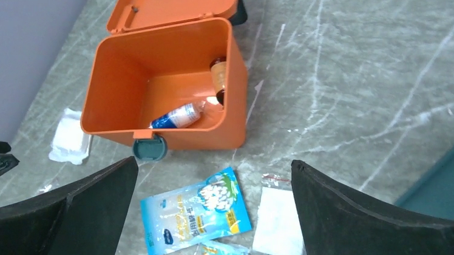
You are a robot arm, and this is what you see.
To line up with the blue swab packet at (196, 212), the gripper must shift left.
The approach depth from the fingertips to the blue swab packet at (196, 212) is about three inches.
